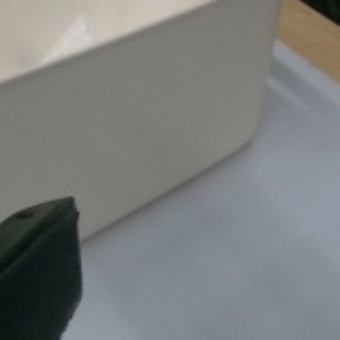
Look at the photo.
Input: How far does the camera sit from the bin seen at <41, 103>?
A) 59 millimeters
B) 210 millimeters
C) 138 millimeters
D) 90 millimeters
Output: B)
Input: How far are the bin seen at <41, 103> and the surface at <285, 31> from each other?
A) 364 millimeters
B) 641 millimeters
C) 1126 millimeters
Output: A)
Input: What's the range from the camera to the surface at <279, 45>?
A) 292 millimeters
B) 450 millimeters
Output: B)
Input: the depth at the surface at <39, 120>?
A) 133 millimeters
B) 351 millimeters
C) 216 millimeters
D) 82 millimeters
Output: C)
